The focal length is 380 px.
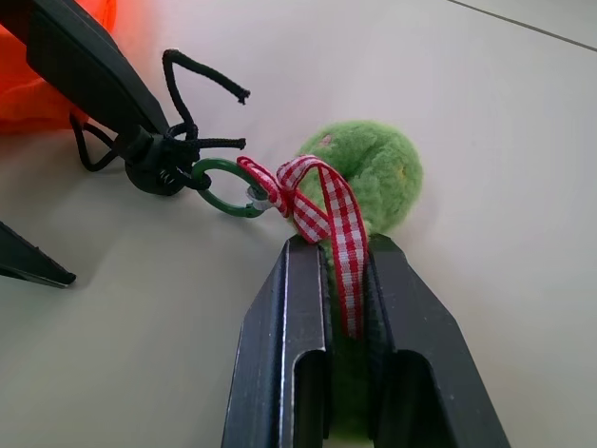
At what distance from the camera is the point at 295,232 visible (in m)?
0.107

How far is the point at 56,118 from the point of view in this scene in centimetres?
11.8

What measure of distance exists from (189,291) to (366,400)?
51mm

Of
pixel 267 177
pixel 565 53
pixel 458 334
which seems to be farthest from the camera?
pixel 565 53

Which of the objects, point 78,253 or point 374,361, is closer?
point 374,361

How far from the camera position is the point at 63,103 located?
11.5cm

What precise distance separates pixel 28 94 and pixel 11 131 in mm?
18

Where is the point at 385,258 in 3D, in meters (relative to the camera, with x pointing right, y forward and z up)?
(0.017, 0.074, -0.007)

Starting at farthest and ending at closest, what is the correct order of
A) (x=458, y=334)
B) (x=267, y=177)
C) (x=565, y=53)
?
1. (x=565, y=53)
2. (x=267, y=177)
3. (x=458, y=334)

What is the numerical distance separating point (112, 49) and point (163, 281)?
0.063m

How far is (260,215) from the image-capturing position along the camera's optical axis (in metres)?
0.110

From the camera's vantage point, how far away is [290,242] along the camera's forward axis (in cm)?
8.2

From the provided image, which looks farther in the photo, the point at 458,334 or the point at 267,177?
the point at 267,177

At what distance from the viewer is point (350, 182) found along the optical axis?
9.5cm

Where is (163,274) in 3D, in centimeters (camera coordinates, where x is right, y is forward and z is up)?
(-3.5, 9.8, -1.3)

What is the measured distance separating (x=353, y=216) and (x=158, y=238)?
57 mm

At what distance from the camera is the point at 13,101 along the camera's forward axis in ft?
0.369

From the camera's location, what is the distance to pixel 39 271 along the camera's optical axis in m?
0.089

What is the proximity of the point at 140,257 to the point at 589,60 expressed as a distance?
19.5 cm

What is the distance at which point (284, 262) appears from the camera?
0.246 feet

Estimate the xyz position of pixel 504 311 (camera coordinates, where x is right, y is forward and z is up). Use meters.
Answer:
(0.051, 0.092, -0.022)

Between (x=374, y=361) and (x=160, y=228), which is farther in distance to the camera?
(x=160, y=228)

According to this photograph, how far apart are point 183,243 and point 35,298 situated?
0.127 ft
